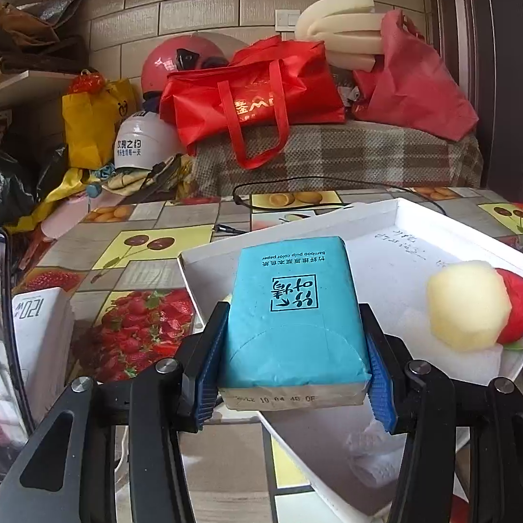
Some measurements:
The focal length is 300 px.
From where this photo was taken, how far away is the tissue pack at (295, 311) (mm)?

about 106 millimeters

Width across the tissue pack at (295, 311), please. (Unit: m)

about 0.048 meters

